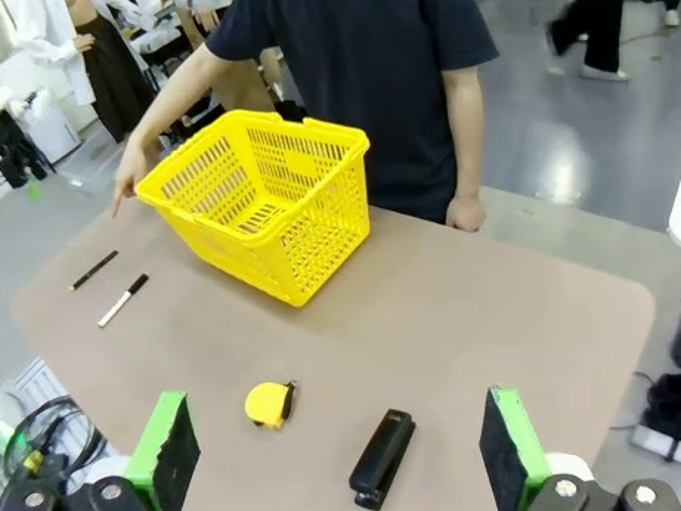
Q: what is distance of the spot at pixel (104, 62) to the camera
[metres]
A: Roughly 2.40 meters from the viewpoint.
Q: Depth of the spot at pixel (411, 27) from the viewer? [metres]
A: Close to 0.76 meters.
Q: Point to the basket. If it isn't there, say 'n/a'.
A: (260, 200)
